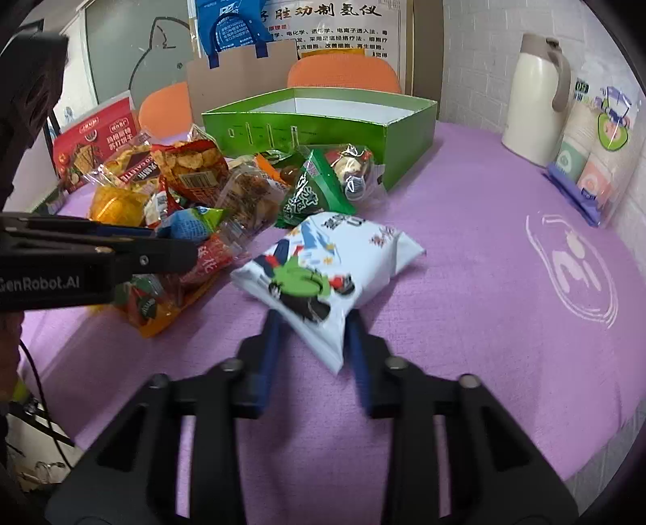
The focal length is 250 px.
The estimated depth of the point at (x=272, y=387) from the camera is 4.2 in.
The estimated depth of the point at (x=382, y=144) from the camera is 7.0 in.
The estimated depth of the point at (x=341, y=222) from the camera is 5.6 in.
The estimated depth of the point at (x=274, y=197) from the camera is 7.0 in.
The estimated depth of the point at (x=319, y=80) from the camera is 24.2 in.
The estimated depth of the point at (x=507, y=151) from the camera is 12.6 in.
